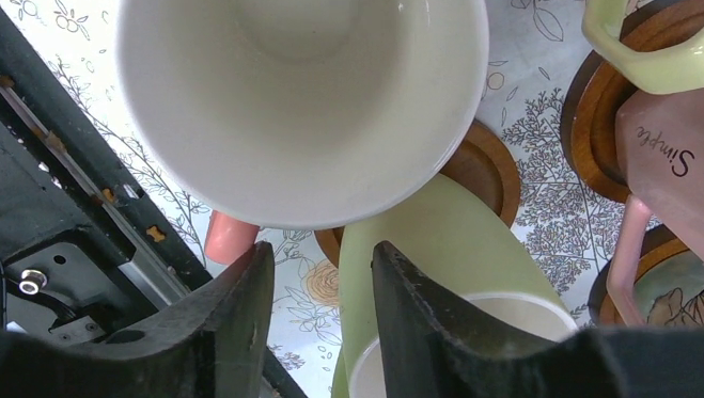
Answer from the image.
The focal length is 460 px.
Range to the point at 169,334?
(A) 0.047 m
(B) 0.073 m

B

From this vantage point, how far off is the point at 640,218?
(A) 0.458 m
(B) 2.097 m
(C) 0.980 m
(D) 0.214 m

D

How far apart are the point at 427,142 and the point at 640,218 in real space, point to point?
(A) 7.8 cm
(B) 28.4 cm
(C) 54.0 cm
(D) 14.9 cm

D

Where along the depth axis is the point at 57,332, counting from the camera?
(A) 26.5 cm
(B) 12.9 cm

A

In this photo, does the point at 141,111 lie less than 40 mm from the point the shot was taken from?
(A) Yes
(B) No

B

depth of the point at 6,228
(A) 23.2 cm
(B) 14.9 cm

A

